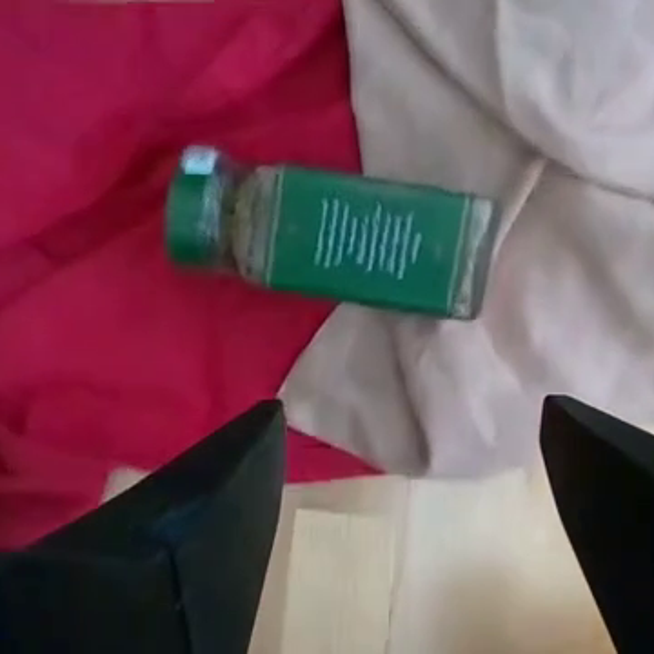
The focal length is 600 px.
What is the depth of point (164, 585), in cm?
5.7
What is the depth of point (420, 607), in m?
0.26
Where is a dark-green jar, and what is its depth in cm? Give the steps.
Position in the image: (333, 233)
Edge pixels: (167, 206), (490, 262)
Size in pixels = sqrt((490 - 167)^2 + (262 - 206)^2) = 328 px
Physical size ≈ 10.8 cm
Distance = focal length * physical size / size in pixels = 600 * 10.8 / 328 = 19.8 cm
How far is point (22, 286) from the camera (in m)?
0.22
